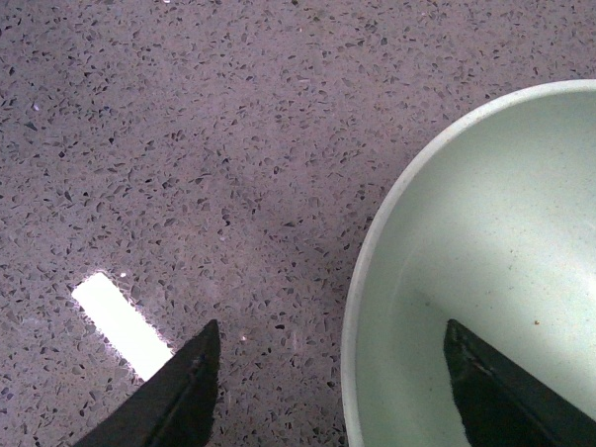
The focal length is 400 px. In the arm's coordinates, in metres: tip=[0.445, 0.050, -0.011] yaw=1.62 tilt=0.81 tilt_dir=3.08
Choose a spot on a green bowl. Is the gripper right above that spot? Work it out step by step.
Green bowl: pixel (486, 237)
Going straight down, the gripper lands at: (323, 330)
Gap right in the image ≈ 0.059 m
Gap up in the image ≈ 0.032 m
Image right, in the arm's axes = (cos(yaw), sin(yaw)) = (cos(1.62), sin(1.62)) = (-0.049, 0.999)
Image up, in the arm's axes = (-sin(yaw), cos(yaw)) = (-0.999, -0.049)
Move = gap right × image right + gap up × image up = 0.059 × (-0.049, 0.999) + 0.032 × (-0.999, -0.049) = (-0.035, 0.057) m
New position = tip + move = (0.445, 0.050) + (-0.035, 0.057) = (0.410, 0.107) m
Length of the move = √((-0.035)² + 0.057²) = 0.067 m
Lined up (within 0.02 m)? 0.067 ≥ 0.02, so no
